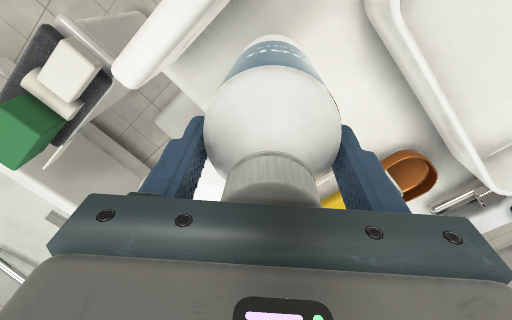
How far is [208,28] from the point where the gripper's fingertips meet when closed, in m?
0.247

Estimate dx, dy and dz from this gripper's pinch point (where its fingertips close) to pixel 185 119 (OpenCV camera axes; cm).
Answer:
(-34.8, -18.0, 113.7)

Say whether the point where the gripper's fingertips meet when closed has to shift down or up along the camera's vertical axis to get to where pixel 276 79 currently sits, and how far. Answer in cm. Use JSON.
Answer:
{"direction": "up", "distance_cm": 2.0}

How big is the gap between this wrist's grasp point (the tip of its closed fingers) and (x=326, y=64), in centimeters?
24.4

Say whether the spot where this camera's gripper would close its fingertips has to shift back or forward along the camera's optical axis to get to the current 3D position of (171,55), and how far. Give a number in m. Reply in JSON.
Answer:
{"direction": "forward", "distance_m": 0.094}

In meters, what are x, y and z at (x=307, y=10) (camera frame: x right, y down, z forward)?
(0.063, -0.182, 0.329)

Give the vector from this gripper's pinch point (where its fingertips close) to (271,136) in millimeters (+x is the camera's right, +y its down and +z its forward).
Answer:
(-3, 6, -59)

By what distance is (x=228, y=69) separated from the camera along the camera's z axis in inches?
14.58

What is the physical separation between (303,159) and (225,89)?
0.163ft

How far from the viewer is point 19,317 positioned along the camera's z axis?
49mm

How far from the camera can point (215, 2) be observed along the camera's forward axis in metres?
0.215

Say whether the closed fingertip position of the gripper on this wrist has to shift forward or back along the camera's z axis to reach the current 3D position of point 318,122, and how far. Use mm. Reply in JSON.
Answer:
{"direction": "back", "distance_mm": 47}

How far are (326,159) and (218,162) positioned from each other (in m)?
0.050

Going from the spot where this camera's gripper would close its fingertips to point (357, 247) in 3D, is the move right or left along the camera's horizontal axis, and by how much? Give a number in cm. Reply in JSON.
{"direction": "right", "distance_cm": 1.7}

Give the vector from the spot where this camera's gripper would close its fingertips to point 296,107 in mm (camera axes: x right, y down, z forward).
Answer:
(8, -7, -51)

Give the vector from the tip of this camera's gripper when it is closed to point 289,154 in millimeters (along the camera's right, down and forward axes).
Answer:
(3, 13, -70)

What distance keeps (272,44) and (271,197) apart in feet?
0.464

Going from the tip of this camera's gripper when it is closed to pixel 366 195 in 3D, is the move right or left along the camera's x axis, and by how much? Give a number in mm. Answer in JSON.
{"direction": "right", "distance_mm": 34}

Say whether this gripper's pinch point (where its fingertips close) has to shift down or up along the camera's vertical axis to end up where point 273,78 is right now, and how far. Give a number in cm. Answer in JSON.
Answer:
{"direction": "up", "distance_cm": 2.0}

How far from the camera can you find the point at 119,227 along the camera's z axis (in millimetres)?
68
